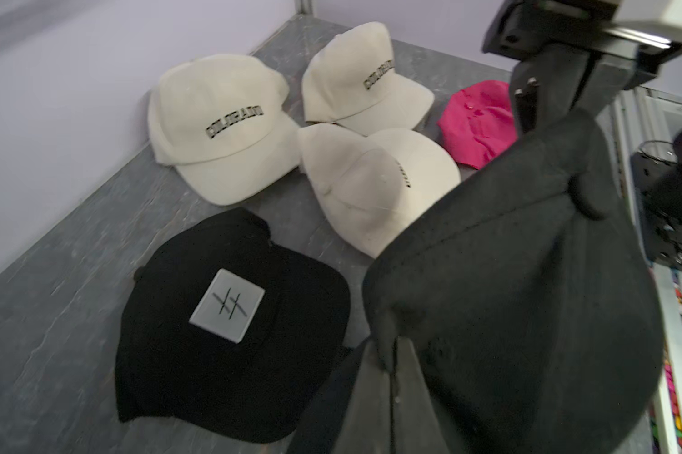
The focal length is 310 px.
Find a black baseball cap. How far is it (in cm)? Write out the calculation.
Location: (242, 389)
Edge pixels: (125, 305), (342, 340)
Size in the image = sqrt((342 - 125)^2 + (340 - 305)^2) = 220 px
True size: about 20.8 cm
Depth = focal length * true size / size in the image = 310 * 20.8 / 220 = 29.3 cm
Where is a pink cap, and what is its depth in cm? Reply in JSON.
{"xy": [475, 123], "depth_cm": 50.7}
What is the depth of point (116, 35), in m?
0.421
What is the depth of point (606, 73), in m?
0.162
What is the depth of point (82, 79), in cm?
39.9
